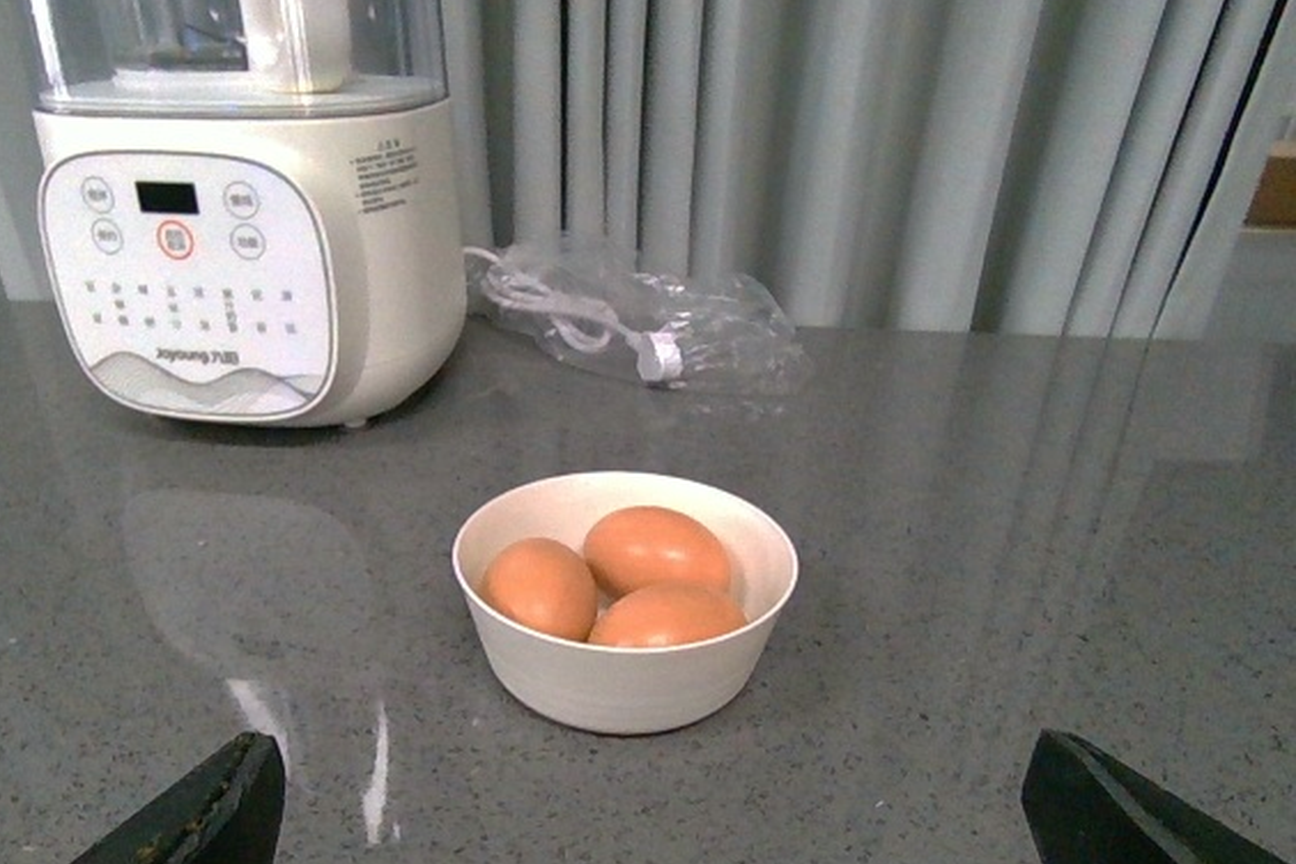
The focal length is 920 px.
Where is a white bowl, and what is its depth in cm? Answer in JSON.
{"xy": [628, 662], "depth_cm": 27.7}
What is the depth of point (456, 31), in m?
0.62
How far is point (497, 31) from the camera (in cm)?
63.2
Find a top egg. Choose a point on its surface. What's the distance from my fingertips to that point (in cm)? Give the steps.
Where the fingertips would meet: at (635, 759), depth ~ 10.0 cm
Top egg: at (658, 550), depth ~ 34.2 cm
Forward = object depth - fingertip depth = 34.2 - 10.0 = 24.2 cm
Right of the fingertips ~ 2.8 cm
Down from the fingertips ~ -2.4 cm
Total distance = sqrt(forward**2 + right**2 + down**2) = sqrt(24.2**2 + 2.8**2 + (-2.4)**2) = 24.5 cm
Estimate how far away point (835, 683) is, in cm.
33.4
